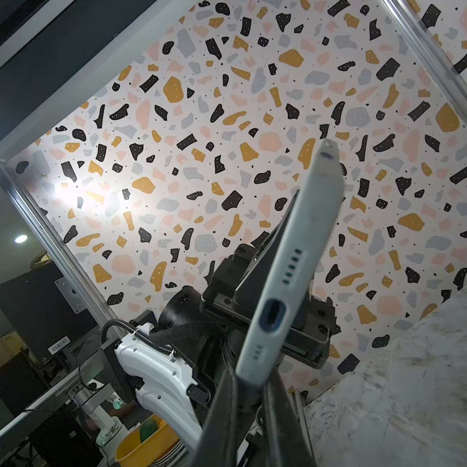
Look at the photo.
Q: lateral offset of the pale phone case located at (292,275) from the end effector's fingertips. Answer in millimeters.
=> Right: 11 mm
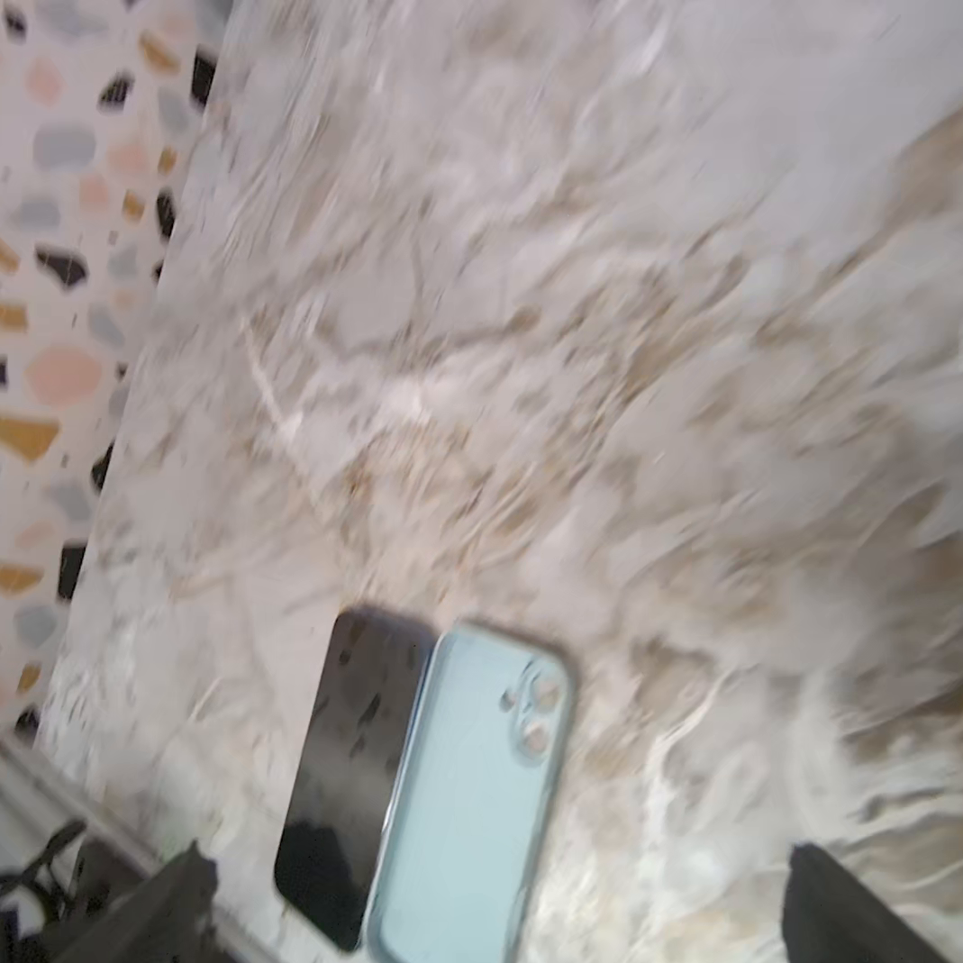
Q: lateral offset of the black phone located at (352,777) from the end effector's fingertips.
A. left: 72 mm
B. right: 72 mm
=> A. left: 72 mm
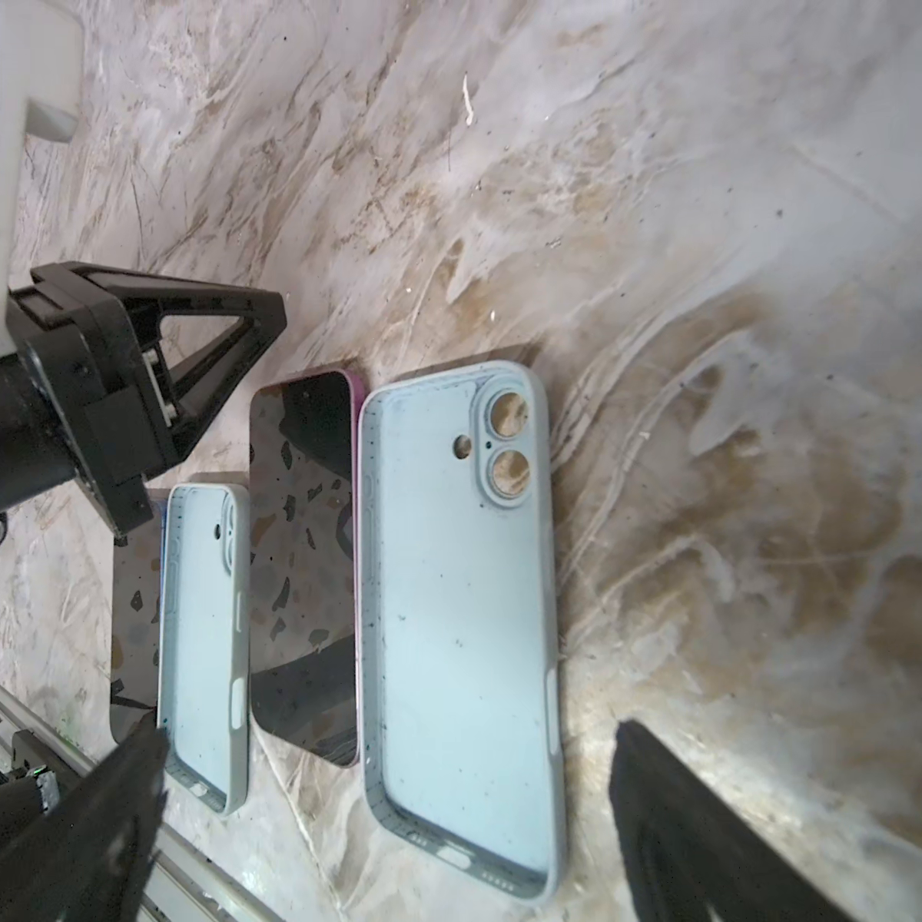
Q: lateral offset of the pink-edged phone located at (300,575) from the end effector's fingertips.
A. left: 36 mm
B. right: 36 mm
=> A. left: 36 mm
